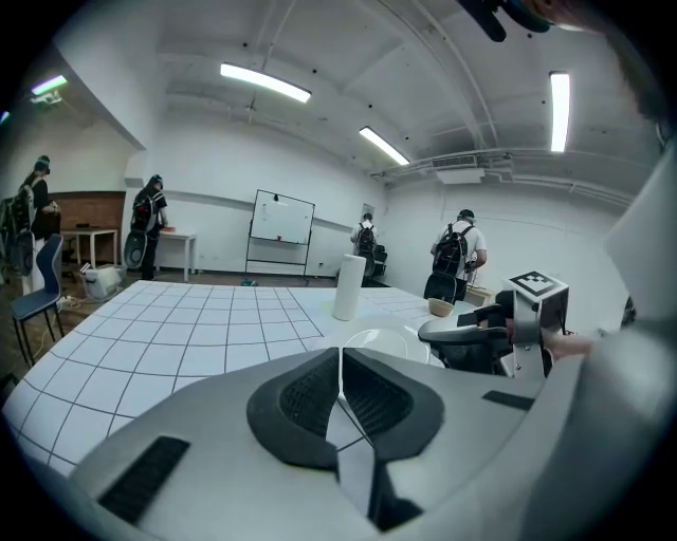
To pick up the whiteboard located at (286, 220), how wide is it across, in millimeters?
1161 mm
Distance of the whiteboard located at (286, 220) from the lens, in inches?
121.2 in
